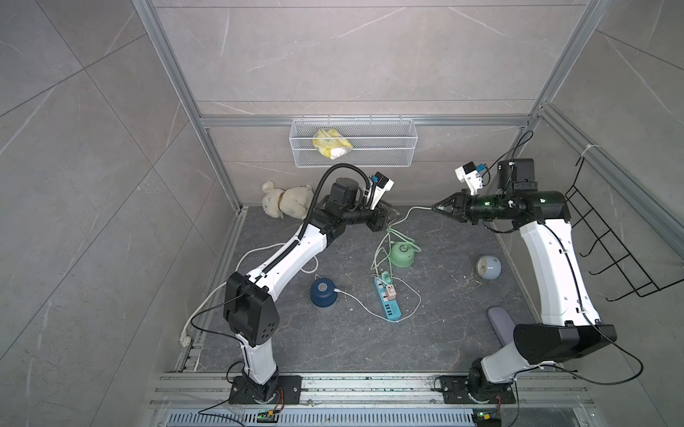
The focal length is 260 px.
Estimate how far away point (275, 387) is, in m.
0.686
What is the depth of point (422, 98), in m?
0.887
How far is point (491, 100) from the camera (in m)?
0.895
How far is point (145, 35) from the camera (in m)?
0.717
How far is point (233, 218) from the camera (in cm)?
125.8
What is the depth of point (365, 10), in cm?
70.8
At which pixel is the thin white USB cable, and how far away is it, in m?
(418, 294), 0.939 m
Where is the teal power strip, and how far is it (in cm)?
(392, 311), 87.6 cm
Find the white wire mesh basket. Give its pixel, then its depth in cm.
(370, 146), 90.6 cm
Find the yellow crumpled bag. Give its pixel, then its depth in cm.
(329, 142), 86.6 cm
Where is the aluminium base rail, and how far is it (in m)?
(180, 399), 0.742 m
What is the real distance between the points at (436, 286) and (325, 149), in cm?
64.0
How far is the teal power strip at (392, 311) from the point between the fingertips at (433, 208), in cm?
38.9
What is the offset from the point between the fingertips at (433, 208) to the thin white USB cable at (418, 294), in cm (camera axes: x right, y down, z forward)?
2.8, 29.4, 24.7
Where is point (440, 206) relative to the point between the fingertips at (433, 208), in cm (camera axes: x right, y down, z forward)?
1.4, -0.4, -1.6
